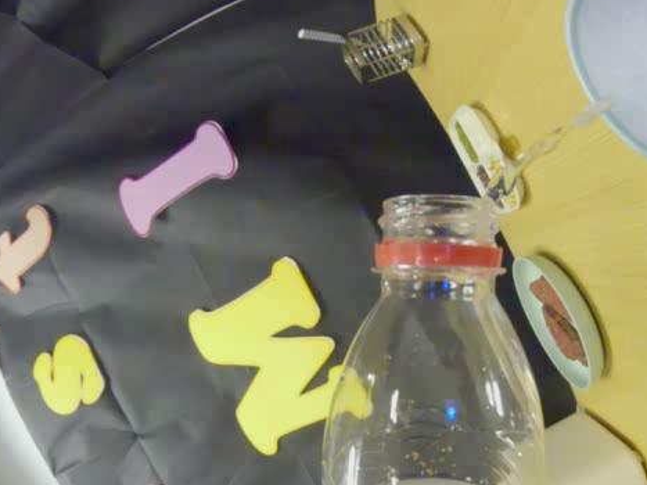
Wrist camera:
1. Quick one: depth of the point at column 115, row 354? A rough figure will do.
~97 centimeters
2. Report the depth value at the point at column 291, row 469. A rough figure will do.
~81 centimeters
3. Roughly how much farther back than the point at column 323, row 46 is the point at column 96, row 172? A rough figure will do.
~14 centimeters
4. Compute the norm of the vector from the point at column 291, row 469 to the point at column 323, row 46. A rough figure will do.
~99 centimeters
